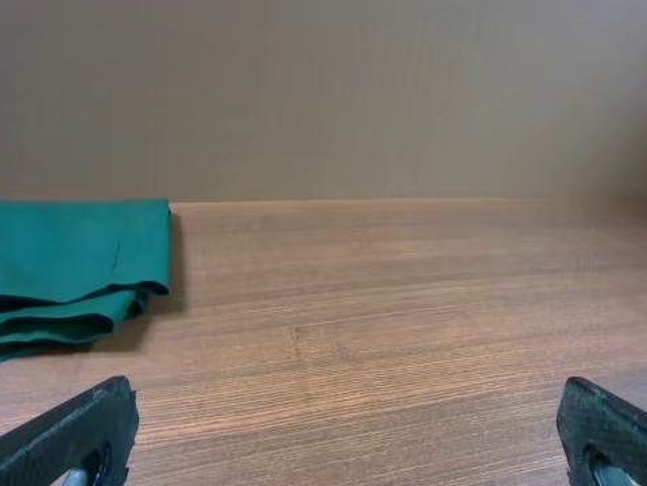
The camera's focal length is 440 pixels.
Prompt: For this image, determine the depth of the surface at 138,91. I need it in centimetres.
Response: About 52.0 cm.

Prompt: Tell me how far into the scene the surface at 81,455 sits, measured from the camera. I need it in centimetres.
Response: Maybe 7.9 cm.

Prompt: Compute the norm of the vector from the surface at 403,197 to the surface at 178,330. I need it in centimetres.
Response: About 40.5 cm apart.

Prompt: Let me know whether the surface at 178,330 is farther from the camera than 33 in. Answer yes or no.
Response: no

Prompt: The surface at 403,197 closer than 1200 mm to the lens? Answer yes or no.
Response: yes

